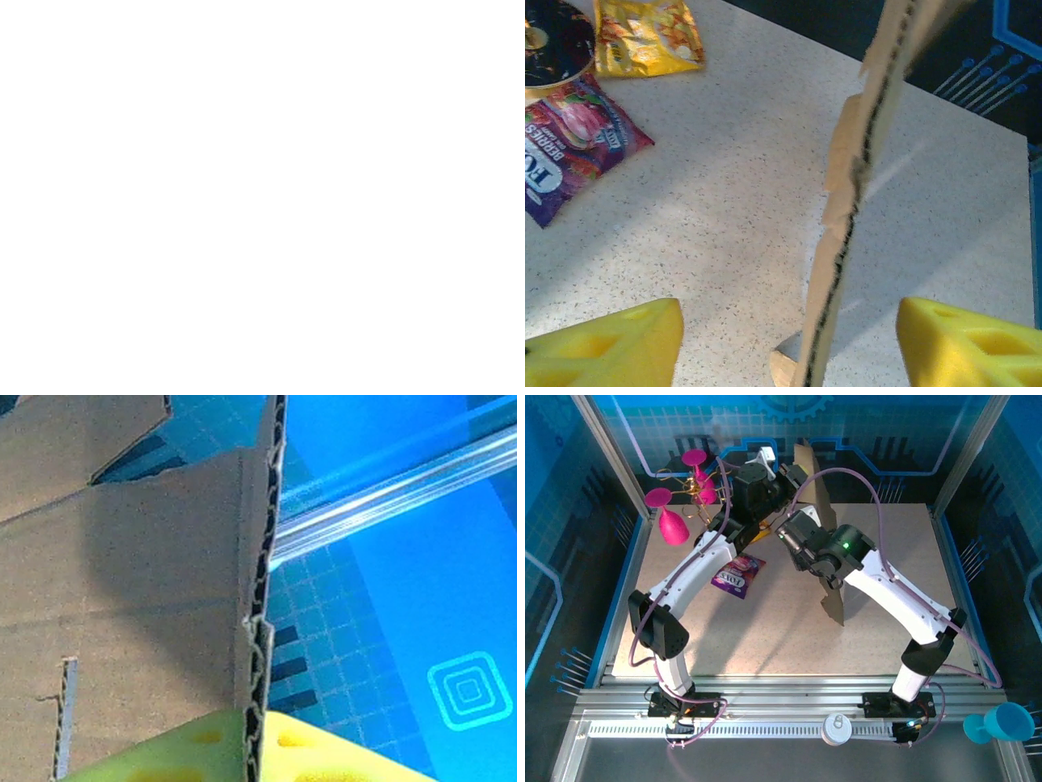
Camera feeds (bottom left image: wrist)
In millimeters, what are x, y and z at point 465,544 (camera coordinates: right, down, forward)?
(254, -55, 663)

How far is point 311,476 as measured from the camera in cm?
64.1

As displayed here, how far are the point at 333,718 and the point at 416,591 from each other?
0.188 meters

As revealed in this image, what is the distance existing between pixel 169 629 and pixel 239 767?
0.082 metres

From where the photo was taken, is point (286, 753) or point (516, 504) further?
point (516, 504)

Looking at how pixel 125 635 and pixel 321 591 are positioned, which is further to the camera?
pixel 321 591

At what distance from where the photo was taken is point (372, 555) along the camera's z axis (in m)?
0.704

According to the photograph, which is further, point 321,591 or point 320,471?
point 321,591

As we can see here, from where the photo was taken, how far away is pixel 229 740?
8.0 cm

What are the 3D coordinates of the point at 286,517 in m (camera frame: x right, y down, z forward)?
(0.036, -0.096, 0.712)

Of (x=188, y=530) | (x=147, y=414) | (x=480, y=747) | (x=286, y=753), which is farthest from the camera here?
(x=480, y=747)

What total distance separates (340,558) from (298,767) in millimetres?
658

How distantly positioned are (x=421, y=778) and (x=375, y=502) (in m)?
0.650

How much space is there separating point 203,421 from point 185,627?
0.401m

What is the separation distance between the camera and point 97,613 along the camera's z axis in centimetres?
17.1

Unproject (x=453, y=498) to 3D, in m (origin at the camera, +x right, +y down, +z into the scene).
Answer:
(0.247, -0.114, 0.681)

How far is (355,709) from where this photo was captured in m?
0.669

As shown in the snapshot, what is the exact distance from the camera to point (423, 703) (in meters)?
0.641

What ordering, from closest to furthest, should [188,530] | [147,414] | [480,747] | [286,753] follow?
[286,753], [188,530], [147,414], [480,747]

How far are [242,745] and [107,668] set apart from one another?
0.311ft

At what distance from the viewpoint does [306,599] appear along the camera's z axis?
2.377 ft

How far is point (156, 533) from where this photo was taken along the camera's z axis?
16.2 centimetres

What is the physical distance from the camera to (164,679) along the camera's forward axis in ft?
0.483
